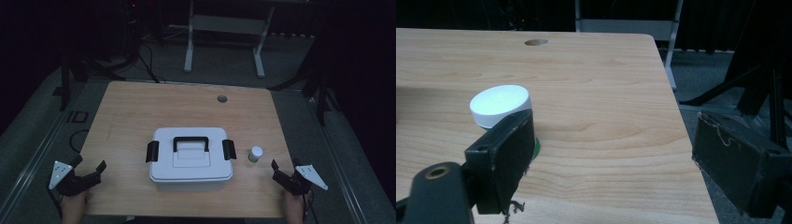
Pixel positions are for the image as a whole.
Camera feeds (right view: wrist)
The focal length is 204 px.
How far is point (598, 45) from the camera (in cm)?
41.4
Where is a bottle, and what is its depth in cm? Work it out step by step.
Position in the image: (502, 107)
Endpoints: (473, 116), (527, 90)
Size in pixels = sqrt((527 - 473)^2 + (116 - 90)^2) = 60 px
True size ≈ 4.1 cm
Distance from the camera = focal length * true size / size in pixels = 204 * 4.1 / 60 = 13.9 cm
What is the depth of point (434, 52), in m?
0.39
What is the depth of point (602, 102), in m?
0.24
